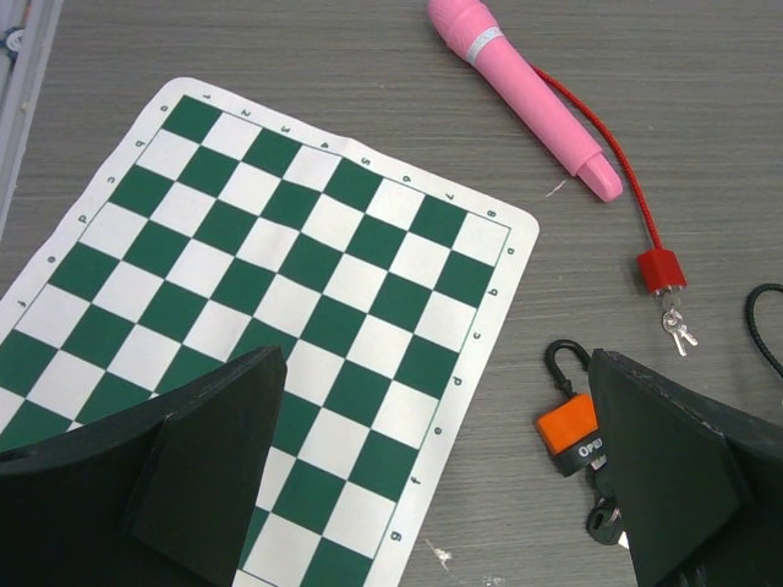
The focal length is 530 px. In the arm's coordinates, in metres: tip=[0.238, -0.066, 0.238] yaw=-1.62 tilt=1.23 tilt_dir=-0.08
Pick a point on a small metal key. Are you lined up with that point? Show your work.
Small metal key: at (673, 324)
Going straight down, the gripper lands at: (413, 438)
Gap right in the image ≈ 0.200 m
Gap up in the image ≈ 0.086 m
Image right, in the arm's axes = (cos(yaw), sin(yaw)) = (cos(-1.62), sin(-1.62)) = (-0.049, -0.999)
Image up, in the arm's axes = (-sin(yaw), cos(yaw)) = (0.999, -0.049)
Move = gap right · image right + gap up · image up = 0.200 · (-0.049, -0.999) + 0.086 · (0.999, -0.049) = (0.076, -0.204) m
Target = tip + move = (0.238, -0.066) + (0.076, -0.204) = (0.314, -0.270) m
Length of the move = √(0.076² + (-0.204)²) = 0.218 m
Lined up (within 0.02 m)? 0.218 ≥ 0.02, so no
